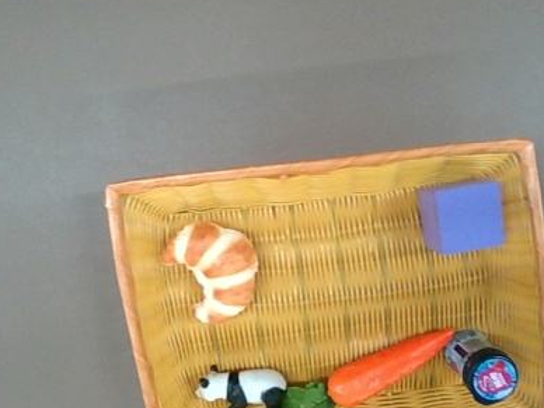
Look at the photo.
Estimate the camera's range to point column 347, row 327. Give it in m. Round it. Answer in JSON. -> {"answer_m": 0.56}
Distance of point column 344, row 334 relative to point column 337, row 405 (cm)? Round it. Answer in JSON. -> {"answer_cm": 8}
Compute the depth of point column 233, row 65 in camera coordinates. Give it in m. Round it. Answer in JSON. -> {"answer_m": 0.56}
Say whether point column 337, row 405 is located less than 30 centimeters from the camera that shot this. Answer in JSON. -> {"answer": false}
